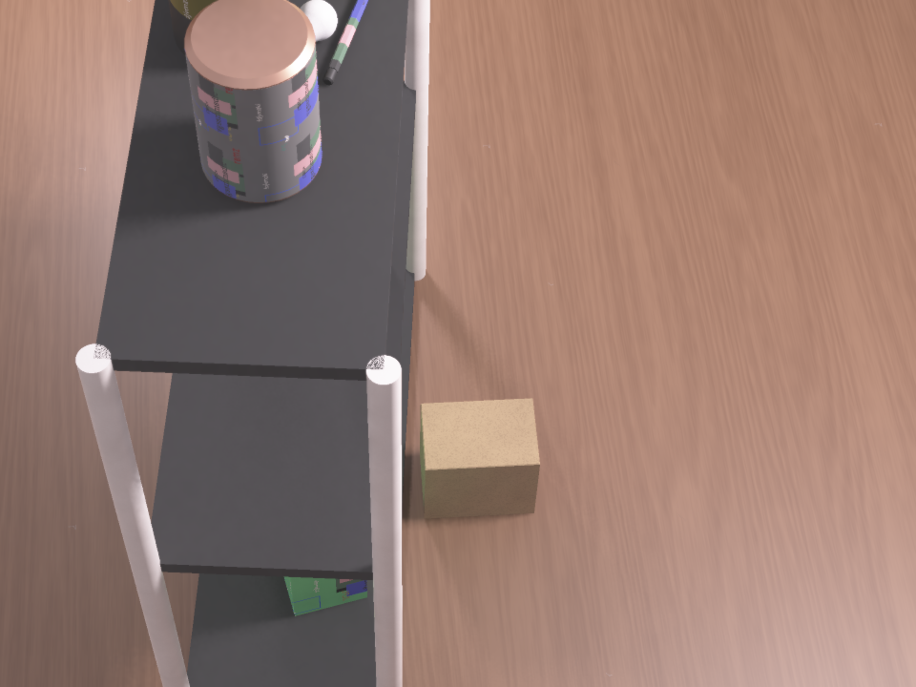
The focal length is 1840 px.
Query: Of the box @ (478, 458) and the can @ (255, 97), which lies nearer to the camera?
Result: can
Query: So how far away from us is the point at (143, 160) in this picture? [m] Digits only.
Result: 1.13
Query: How far does the camera sit from the point at (128, 222)? [m] Digits only.
Result: 1.10
Query: how far away is the point at (125, 333) from the camera in this shot
[m] Digits only.
Result: 1.06
Query: Is the separation between the point at (400, 626) and the camera under 3 m? True or false?
Result: true
Query: Depth of the point at (548, 300) from the viewer? [m] Digits only.
Result: 1.71
